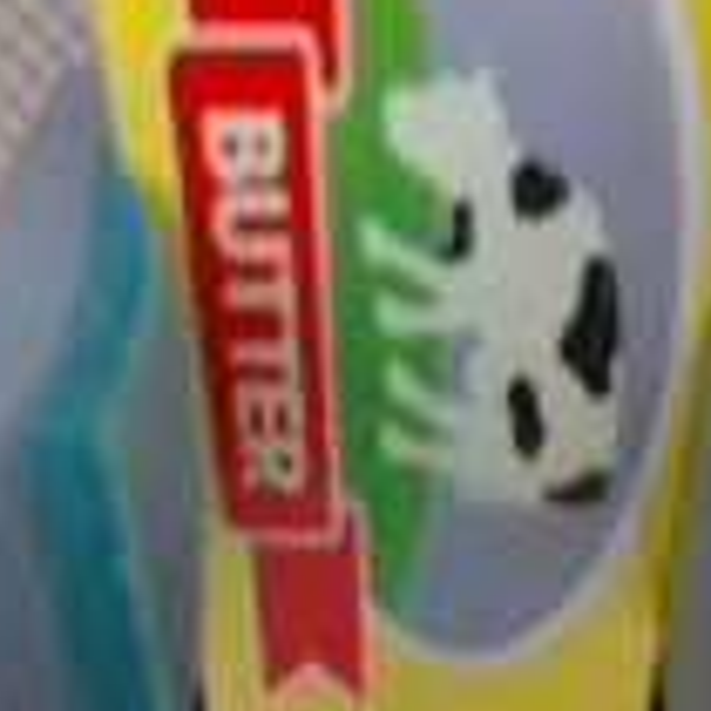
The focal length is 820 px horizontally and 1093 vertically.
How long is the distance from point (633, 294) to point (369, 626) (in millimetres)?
31

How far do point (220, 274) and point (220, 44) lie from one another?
0.042 feet

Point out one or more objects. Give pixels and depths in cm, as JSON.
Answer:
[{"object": "yellow butter packet", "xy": [423, 314], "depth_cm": 6.2}]

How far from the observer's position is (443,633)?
0.073 metres

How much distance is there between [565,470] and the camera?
0.066 metres

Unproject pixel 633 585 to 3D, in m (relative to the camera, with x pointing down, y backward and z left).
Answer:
(0.015, -0.071, -0.024)

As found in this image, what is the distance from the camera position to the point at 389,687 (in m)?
0.076

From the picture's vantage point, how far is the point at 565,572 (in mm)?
70

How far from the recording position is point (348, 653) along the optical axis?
0.246ft

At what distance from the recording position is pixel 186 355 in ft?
0.210

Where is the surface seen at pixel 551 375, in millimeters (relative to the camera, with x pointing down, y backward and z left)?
(1, -63, -15)

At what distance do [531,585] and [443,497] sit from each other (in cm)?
1.0

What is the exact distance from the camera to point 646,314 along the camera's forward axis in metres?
0.061

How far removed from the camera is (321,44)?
54 millimetres

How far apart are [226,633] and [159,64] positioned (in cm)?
3.9
